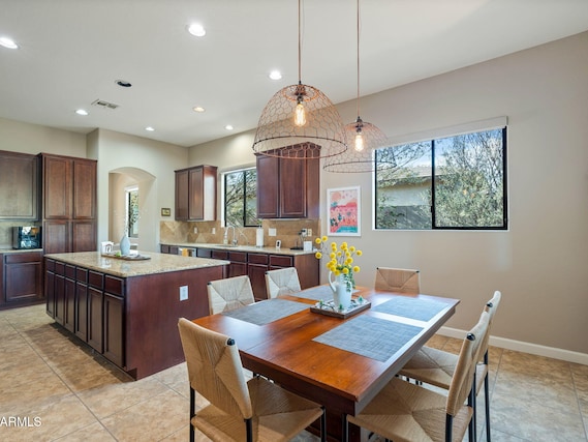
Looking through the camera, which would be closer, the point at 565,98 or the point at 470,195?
the point at 565,98

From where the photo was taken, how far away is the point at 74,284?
3314 millimetres

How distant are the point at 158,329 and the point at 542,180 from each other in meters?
3.84

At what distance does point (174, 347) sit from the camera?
2.88m

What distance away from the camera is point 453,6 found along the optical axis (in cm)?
248

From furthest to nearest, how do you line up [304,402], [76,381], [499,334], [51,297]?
[51,297] → [499,334] → [76,381] → [304,402]

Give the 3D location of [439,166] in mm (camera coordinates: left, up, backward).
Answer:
(-1736, 652, -3671)

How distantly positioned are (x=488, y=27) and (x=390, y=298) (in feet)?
8.34

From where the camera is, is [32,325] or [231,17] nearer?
[231,17]

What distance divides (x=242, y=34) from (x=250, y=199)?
338 centimetres

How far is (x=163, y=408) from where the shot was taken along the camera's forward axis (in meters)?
2.22

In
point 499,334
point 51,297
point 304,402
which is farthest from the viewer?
point 51,297

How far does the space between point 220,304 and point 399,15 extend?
8.90 ft

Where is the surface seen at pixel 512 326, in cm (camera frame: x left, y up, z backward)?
(-221, -107, -311)

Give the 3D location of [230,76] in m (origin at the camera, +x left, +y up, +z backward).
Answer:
(0.75, 1.72, -3.69)

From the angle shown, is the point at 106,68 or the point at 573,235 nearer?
the point at 573,235

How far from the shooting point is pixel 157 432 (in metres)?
1.96

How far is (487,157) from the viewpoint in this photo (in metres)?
3.37

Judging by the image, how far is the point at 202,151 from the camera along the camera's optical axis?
681 centimetres

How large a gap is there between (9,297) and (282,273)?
4.74 meters

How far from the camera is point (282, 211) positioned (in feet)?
16.0

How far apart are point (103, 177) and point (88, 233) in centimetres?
104

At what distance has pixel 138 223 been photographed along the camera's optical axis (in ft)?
22.5
